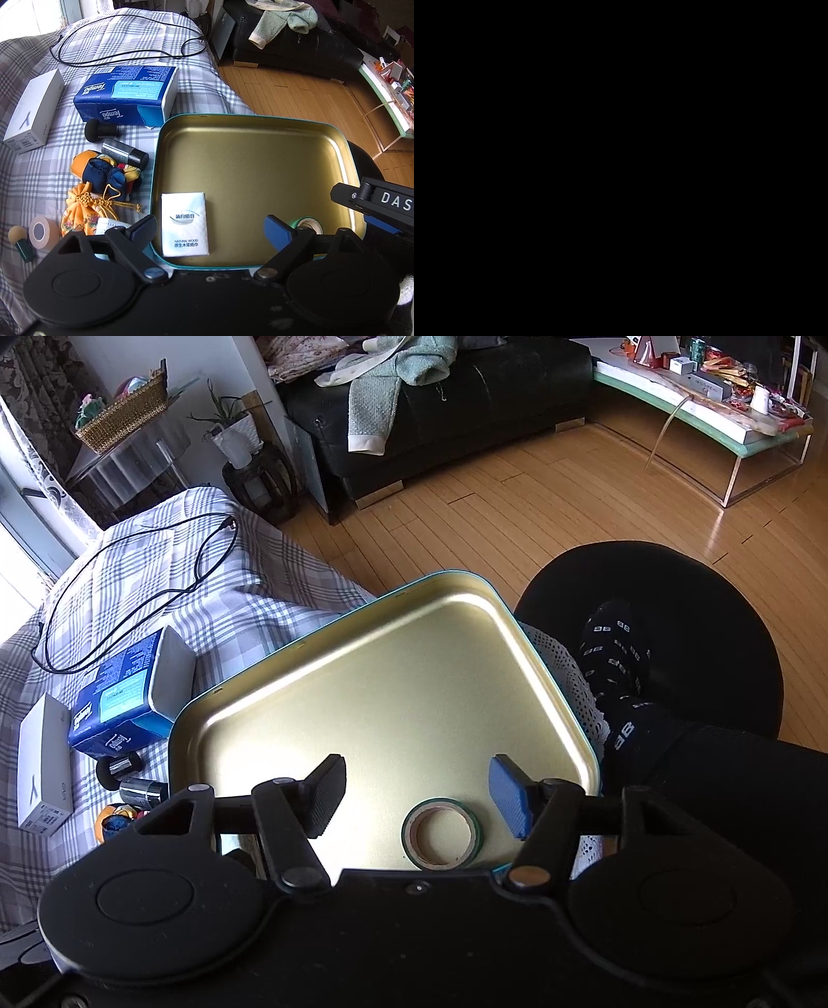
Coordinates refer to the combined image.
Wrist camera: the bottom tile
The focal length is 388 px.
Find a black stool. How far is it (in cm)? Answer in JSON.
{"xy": [688, 625], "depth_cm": 37.1}
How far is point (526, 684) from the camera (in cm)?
26.2
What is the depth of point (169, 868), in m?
0.050
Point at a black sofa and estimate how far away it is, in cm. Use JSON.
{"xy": [441, 403], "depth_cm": 86.7}
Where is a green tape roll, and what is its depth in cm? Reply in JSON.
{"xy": [441, 834], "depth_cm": 23.1}
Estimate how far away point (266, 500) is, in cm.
111.4
